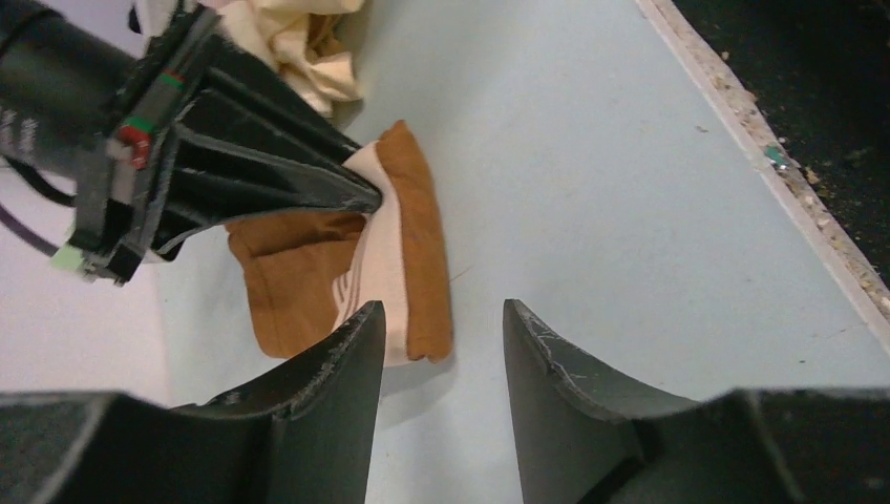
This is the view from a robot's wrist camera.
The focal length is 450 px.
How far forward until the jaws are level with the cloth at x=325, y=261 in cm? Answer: 6.2
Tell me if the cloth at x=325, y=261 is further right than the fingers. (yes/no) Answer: No.
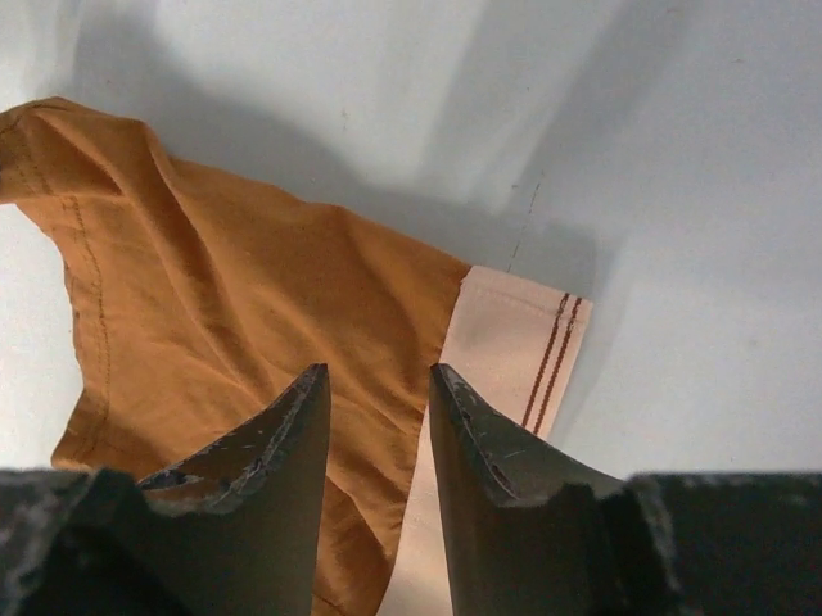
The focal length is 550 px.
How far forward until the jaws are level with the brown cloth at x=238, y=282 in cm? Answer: 3.8
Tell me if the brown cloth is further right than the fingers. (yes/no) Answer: No.
